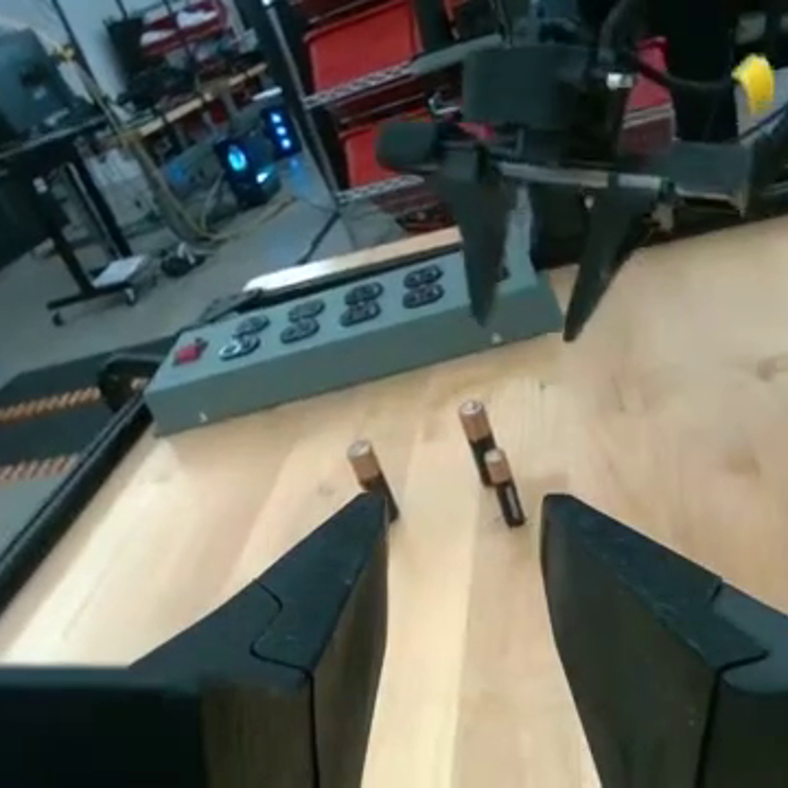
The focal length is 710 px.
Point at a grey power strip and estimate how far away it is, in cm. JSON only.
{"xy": [386, 325], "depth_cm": 54.0}
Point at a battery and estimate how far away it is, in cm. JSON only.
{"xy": [366, 462], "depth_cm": 38.2}
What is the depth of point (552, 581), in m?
0.100
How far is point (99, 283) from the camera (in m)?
4.704
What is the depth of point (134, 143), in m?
4.844
